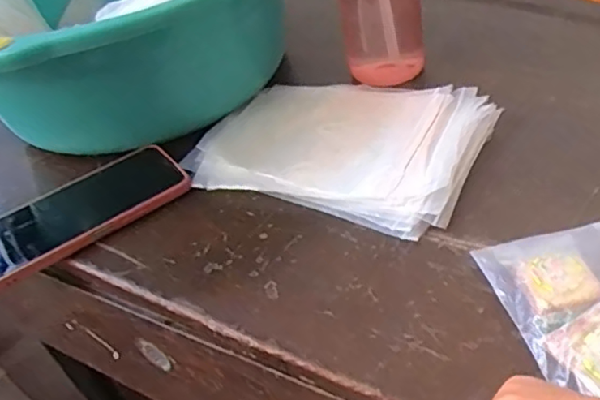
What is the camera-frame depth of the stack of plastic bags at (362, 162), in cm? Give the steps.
Opposite edges: (203, 135), (458, 199)
Actual size across the view ≈ 22.1 cm
Size in the image = √((458 − 203)² + (199 − 135)²) = 263 px
Focal length ≈ 590 px
Depth = focal length × actual size ÷ size in the image = 590 × 22.1 ÷ 263 = 49.6 cm
